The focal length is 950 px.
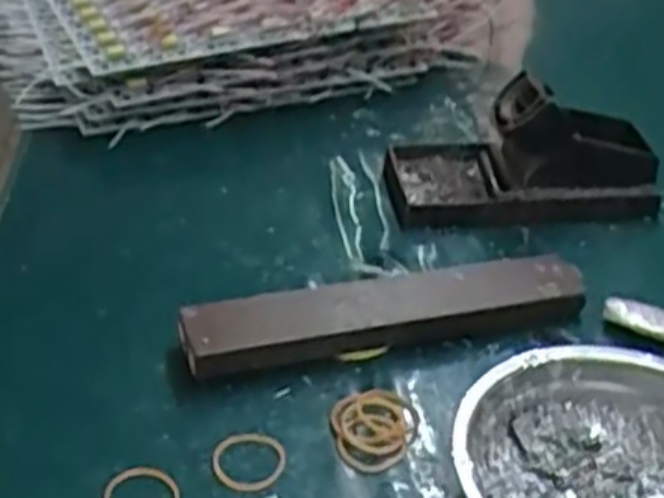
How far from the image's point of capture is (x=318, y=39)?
62.6 centimetres

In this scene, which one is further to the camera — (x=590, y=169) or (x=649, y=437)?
(x=590, y=169)

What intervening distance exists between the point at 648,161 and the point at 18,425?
0.37 m

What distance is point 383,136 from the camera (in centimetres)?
62.2

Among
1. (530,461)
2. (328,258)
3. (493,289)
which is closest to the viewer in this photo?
(530,461)

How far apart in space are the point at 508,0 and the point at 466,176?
0.21 meters

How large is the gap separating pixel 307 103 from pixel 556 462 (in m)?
0.34

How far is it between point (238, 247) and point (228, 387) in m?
0.12

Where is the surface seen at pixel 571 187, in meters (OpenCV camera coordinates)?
(0.135, -0.035, 0.547)

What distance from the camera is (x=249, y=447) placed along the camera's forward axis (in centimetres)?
39.6

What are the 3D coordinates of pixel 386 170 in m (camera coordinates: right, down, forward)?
(0.032, -0.047, 0.569)

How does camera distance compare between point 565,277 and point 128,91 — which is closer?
point 565,277

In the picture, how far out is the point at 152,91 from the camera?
0.59 m

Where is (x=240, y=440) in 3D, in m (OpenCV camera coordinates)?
(-0.039, 0.081, 0.398)

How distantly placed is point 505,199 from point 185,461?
25.0cm

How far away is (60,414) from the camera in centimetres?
40.0

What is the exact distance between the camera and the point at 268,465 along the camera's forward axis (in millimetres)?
392

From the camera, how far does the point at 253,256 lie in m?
0.52

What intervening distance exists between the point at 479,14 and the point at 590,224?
217 millimetres

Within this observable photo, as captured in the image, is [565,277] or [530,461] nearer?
[530,461]

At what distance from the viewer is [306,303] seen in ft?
1.46

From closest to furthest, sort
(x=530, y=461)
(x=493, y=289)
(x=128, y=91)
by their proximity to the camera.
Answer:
(x=530, y=461)
(x=493, y=289)
(x=128, y=91)

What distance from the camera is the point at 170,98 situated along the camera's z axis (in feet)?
1.96
